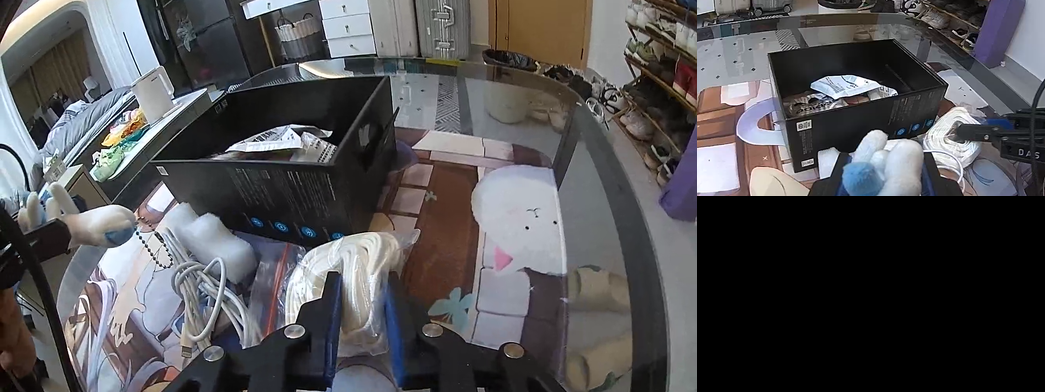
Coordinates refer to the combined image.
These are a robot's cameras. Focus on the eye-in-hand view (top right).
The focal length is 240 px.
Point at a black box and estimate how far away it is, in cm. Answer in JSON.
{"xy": [857, 92], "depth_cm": 26.2}
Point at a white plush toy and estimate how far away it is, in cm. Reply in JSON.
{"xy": [888, 189], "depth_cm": 9.0}
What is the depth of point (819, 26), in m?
0.519
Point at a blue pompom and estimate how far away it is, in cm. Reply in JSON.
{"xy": [862, 184], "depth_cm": 8.3}
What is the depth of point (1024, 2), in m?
1.310
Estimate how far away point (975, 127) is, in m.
0.247
